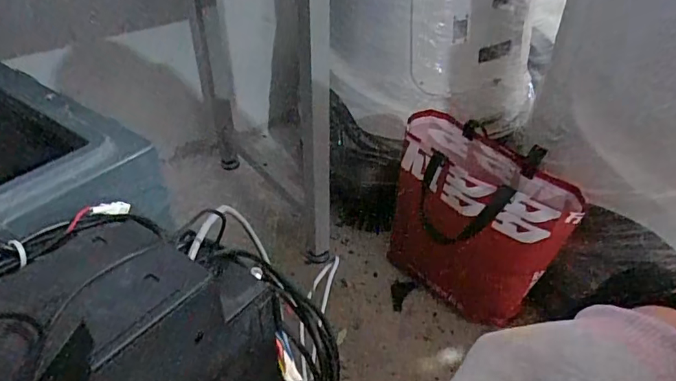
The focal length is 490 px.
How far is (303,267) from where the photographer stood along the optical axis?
1114mm

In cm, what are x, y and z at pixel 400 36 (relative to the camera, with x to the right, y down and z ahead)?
(13.0, -32.1, 103.1)

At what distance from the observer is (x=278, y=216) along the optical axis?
4.075 ft

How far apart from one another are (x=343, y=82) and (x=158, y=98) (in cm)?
49.6

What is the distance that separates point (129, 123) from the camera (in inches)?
50.77

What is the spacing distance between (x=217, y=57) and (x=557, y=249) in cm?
103.7

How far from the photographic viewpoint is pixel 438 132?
957mm

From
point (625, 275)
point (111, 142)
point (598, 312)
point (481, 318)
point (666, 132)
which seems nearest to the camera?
point (598, 312)

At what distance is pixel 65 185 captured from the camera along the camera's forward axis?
36.6 cm

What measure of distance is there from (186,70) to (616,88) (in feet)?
3.214

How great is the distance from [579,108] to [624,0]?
0.183 metres

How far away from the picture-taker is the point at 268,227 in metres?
1.246

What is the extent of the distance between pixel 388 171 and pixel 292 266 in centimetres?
31.4

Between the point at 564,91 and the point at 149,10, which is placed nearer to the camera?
the point at 564,91

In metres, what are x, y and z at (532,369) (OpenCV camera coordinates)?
(0.085, 0.078, 0.215)

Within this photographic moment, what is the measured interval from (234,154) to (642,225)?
1018mm

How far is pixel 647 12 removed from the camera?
677mm

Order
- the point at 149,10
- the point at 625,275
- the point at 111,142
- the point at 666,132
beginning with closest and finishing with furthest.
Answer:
1. the point at 111,142
2. the point at 666,132
3. the point at 625,275
4. the point at 149,10

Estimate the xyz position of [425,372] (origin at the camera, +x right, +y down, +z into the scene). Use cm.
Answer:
(16.2, 33.5, 91.2)

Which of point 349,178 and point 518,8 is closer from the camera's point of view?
point 518,8

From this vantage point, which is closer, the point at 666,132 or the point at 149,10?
the point at 666,132

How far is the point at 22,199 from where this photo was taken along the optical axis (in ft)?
1.150

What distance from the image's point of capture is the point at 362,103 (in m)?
1.134
